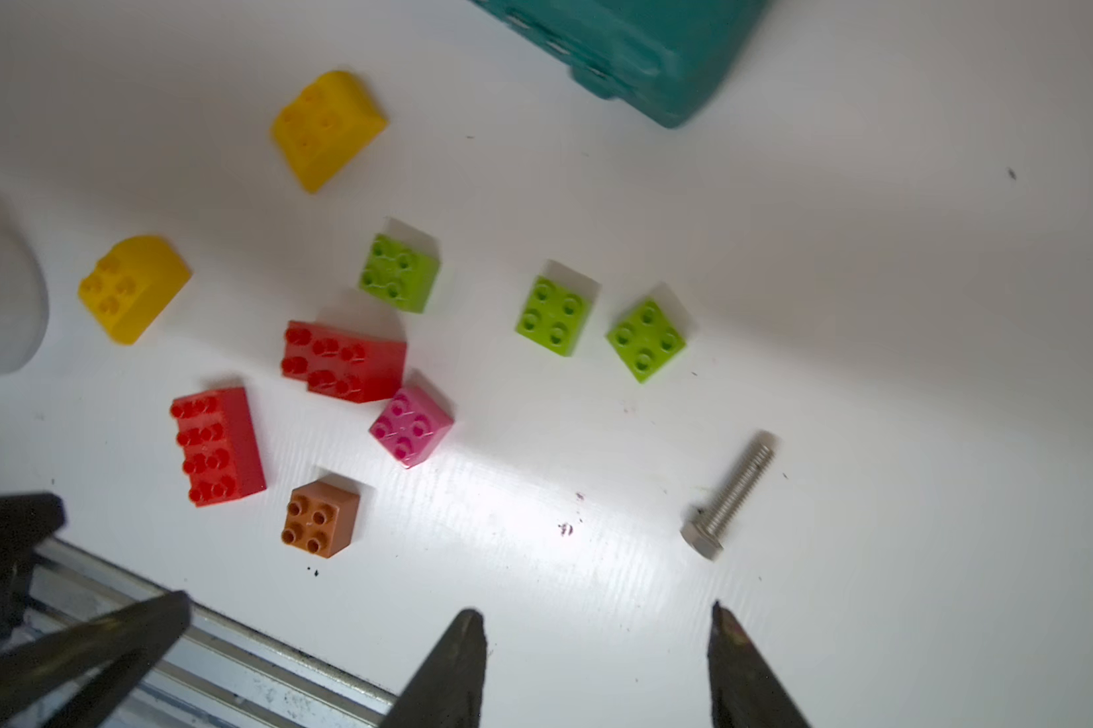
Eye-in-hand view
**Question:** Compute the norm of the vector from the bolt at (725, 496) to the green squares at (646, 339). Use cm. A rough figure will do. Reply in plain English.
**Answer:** Just about 10 centimeters.

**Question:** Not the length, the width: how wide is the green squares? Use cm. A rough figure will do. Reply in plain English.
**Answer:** Around 3 centimeters across.

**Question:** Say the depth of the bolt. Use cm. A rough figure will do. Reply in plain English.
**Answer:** 25 centimeters or so.

